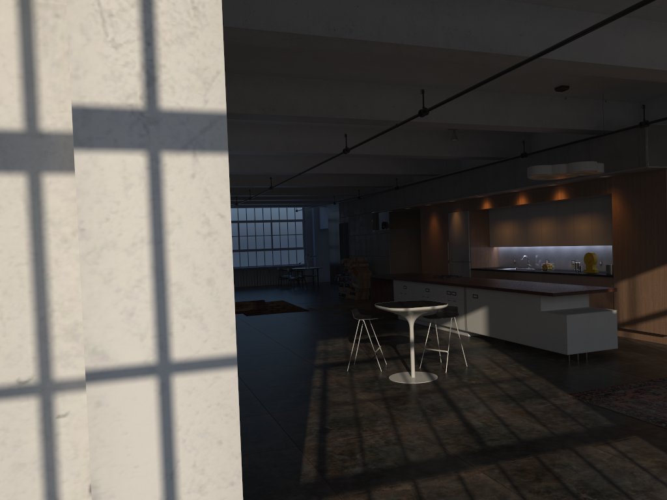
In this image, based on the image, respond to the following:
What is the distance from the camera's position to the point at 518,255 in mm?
13477

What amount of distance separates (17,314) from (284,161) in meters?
12.2

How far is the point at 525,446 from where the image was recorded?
479 centimetres

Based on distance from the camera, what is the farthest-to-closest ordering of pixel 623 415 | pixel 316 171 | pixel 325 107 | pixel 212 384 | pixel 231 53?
pixel 316 171, pixel 325 107, pixel 231 53, pixel 623 415, pixel 212 384

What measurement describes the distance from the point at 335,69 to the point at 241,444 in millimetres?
4711

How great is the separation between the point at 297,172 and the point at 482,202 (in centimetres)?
439

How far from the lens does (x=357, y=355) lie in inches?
355

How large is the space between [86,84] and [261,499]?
323 cm

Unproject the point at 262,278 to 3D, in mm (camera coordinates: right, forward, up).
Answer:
(-4384, 26378, -749)

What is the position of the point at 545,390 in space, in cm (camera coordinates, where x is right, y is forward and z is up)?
(213, 654, -145)

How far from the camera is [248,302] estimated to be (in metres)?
18.0

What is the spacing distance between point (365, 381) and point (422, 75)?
4116 mm

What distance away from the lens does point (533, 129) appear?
928 centimetres

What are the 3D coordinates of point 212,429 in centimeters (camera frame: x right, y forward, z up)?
(-42, 167, -48)

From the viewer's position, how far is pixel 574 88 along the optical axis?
8750 millimetres

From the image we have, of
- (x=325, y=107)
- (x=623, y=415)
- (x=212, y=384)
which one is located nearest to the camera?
(x=212, y=384)

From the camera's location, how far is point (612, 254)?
10528 mm

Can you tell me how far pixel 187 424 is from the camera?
164cm

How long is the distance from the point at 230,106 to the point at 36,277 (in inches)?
241

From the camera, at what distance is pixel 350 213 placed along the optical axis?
20.2 meters

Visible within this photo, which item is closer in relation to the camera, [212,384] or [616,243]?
[212,384]

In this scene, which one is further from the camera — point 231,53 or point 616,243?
point 616,243
